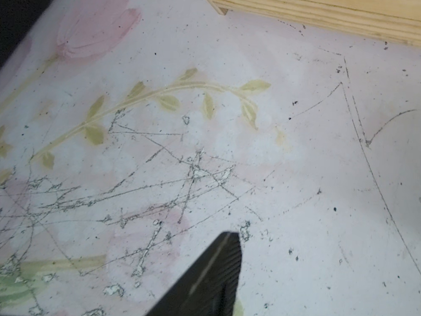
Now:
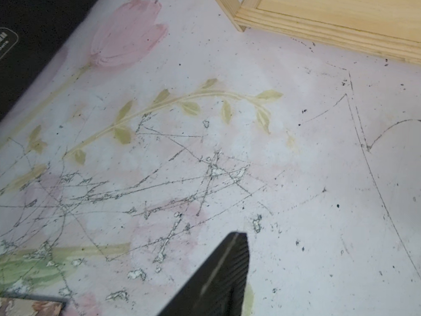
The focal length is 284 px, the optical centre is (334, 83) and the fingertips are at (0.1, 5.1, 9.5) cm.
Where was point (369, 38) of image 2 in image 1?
[366, 18]
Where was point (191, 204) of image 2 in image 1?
[171, 211]
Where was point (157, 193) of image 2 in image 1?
[134, 199]
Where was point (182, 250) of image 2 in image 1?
[162, 262]
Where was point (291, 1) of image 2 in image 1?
out of view
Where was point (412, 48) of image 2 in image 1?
[415, 28]
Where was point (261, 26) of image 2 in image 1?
[244, 8]
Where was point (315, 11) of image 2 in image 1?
out of view
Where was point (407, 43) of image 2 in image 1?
[409, 23]
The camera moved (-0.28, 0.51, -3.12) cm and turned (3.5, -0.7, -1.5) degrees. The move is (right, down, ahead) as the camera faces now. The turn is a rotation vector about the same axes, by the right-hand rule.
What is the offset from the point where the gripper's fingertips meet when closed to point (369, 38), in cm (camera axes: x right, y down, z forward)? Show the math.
Match in image 1: (366, 18)
Lens distortion: small
Without the rotation = (366, 18) rotated by (-3.5, 0.7, 1.5) degrees = (371, 37)
Disparity in x = 371 - 369 = 2 px, too small to triangulate
Estimated depth ≈ 27.4 cm
Right of the camera ≈ 3.4 cm
Down from the camera ≈ -4.0 cm
From the fingertips = (right, down, depth) - fingertips = (3.4, -4.0, 27.4) - (0.1, 5.1, 9.5) = (3.3, -9.1, 17.9) cm
Between the fingers? no
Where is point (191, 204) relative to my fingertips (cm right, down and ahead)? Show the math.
Match in image 1: (171, 211)
Lens distortion: small
Without the rotation = (171, 211) rotated by (-3.5, 0.7, 1.5) degrees = (167, 227)
Disparity in x = 167 - 191 = -24 px
Pixels from centre = 167 - 334 = -167 px
Depth = (focal length * move right - pixels from centre * move ahead) / disparity = (284 * (-0.28) - (-167) * (-3.12)) / (-24) = (-79.52 - 521.04) / (-24) = -600.56 / (-24) = 25.0 cm
Right of the camera ≈ -12.6 cm
Down from the camera ≈ 10.0 cm
From the fingertips = (right, down, depth) - fingertips = (-12.6, 10.0, 25.0) - (0.1, 5.1, 9.5) = (-12.7, 4.9, 15.5) cm
Between the fingers? no
